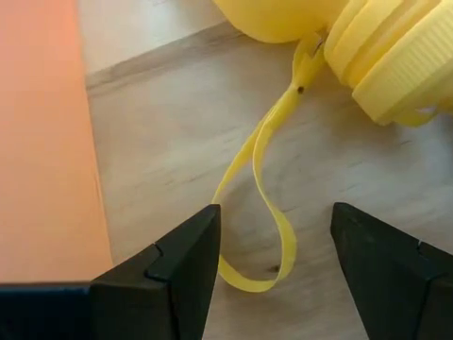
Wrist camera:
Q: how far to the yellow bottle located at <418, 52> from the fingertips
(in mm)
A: 67 millimeters
